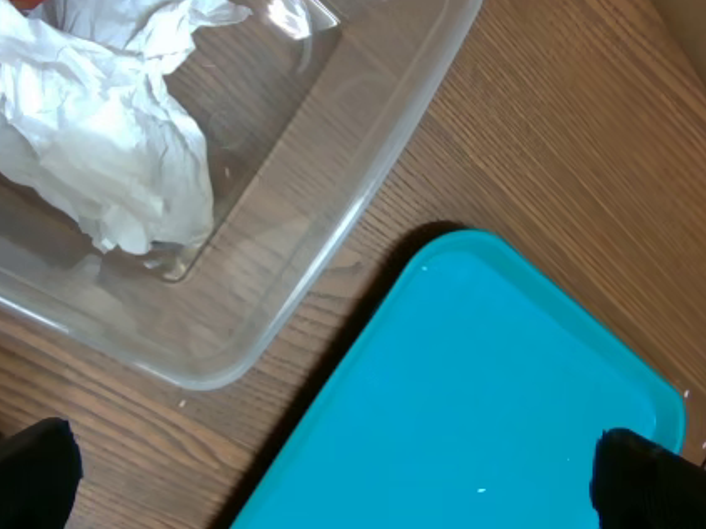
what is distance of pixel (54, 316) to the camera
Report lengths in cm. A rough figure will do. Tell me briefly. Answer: 16 cm from the camera.
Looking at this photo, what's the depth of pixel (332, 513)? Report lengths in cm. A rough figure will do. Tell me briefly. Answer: Roughly 33 cm.
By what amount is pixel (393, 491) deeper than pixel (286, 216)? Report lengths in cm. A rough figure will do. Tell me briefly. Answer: Roughly 6 cm.
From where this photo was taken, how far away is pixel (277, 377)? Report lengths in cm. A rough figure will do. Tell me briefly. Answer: 30 cm, roughly.
